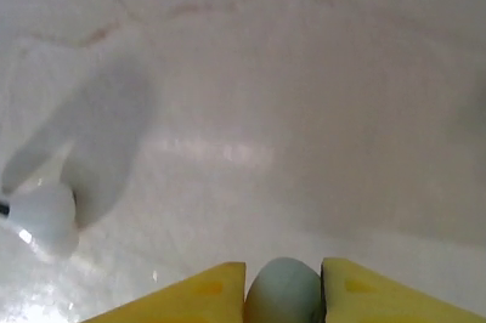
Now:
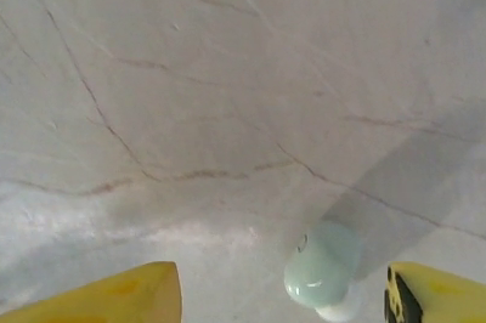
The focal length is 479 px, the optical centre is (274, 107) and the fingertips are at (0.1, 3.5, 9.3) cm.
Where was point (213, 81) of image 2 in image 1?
out of view
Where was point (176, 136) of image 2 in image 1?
out of view
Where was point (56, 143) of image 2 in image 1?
out of view
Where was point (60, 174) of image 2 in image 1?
[61, 25]
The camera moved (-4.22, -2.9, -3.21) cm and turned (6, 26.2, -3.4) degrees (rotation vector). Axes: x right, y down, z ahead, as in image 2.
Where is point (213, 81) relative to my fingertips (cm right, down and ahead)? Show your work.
Same point in image 1: out of view, so can't triangulate
Depth ≈ 10.9 cm
Right of the camera = (x - centre x) · depth / focal length = (213 - 274) · 10.9 / 479 = -1.4 cm
Down from the camera = (y - centre y) · depth / focal length = (81 - 107) · 10.9 / 479 = -0.6 cm
Offset = (right, down, depth) - fingertips = (-1.4, -0.6, 10.9) - (0.1, 3.5, 9.3) = (-1.5, -4.1, 1.6) cm
Would closing now pinch that exact spot? no
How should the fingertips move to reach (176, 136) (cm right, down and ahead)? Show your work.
Same point in image 1: out of view, so can't triangulate
Depth ≈ 11.1 cm
Right of the camera = (x - centre x) · depth / focal length = (176 - 274) · 11.1 / 479 = -2.3 cm
Down from the camera = (y - centre y) · depth / focal length = (136 - 107) · 11.1 / 479 = 0.7 cm
Offset = (right, down, depth) - fingertips = (-2.3, 0.7, 11.1) - (0.1, 3.5, 9.3) = (-2.4, -2.8, 1.8) cm
Would closing now pinch that exact spot? no
